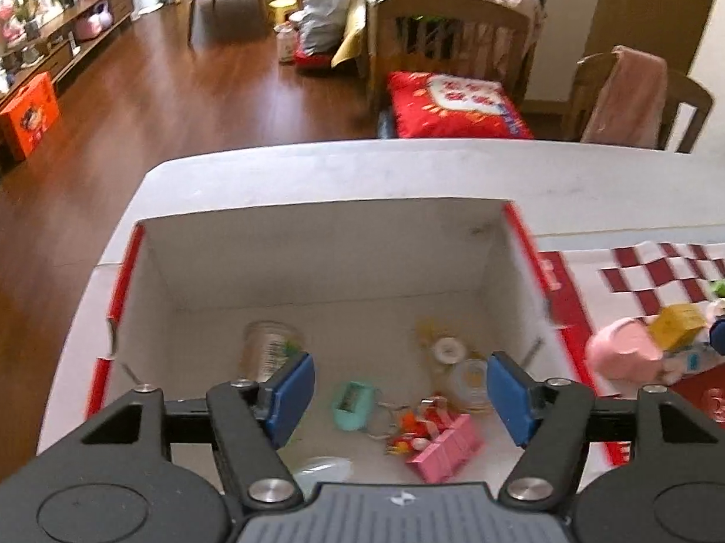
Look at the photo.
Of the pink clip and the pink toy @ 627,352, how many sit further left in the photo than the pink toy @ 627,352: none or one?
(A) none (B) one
B
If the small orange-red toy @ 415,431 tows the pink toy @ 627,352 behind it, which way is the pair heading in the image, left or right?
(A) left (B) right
A
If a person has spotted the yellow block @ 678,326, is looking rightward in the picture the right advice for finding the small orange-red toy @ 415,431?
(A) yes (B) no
B
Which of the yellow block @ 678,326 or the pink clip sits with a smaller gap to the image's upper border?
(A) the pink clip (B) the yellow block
B
